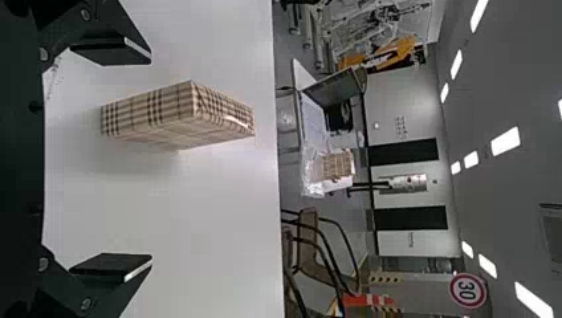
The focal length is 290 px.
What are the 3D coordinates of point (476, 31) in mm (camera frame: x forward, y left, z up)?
(5479, -3667, 2434)

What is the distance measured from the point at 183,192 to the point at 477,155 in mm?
7324

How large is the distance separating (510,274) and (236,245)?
6.36 m

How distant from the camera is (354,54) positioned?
6485 mm

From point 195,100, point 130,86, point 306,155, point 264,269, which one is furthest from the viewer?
point 306,155

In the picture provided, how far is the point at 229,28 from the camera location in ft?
1.72

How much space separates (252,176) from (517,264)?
5.92 metres

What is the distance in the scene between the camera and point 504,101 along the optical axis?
4595mm

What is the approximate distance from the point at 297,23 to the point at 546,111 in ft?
10.36

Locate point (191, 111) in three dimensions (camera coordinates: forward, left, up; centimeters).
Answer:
(22.7, 7.4, 3.6)

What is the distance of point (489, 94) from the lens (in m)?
5.18

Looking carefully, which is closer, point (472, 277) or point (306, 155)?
point (306, 155)

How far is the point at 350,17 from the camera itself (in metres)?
4.84

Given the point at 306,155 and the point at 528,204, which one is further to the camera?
the point at 528,204

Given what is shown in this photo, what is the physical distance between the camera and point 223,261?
0.42 metres

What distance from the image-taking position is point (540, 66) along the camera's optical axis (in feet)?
11.27

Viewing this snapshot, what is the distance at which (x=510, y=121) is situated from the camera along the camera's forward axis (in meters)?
4.41

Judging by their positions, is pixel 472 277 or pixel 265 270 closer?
pixel 265 270

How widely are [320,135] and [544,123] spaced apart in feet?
11.84

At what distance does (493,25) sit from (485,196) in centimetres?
338.9

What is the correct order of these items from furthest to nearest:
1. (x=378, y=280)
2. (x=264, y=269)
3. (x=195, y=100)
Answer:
(x=378, y=280) → (x=264, y=269) → (x=195, y=100)

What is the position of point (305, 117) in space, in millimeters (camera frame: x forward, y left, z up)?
(1258, -87, 176)

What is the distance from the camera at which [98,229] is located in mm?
256
